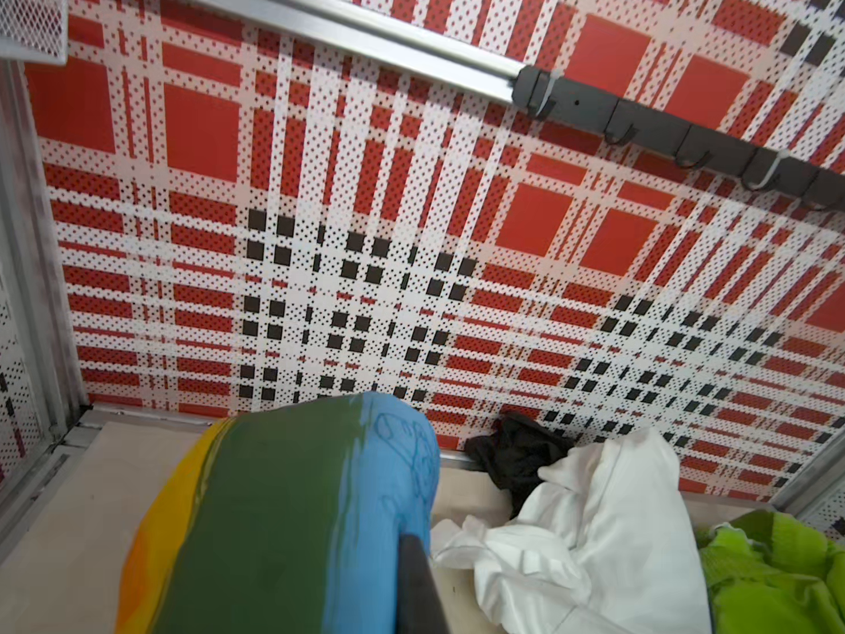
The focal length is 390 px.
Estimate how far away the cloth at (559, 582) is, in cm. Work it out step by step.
Real size ≈ 23.7 cm
Edges: (477, 600), (697, 554)
Apparent size = √((697 − 477)² + (600 − 554)²) = 225 px
Depth = focal length × real size ÷ apparent size = 390 × 23.7 ÷ 225 = 41.1 cm
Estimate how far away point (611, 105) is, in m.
0.356
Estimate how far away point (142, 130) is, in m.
0.375
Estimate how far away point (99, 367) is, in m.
0.509
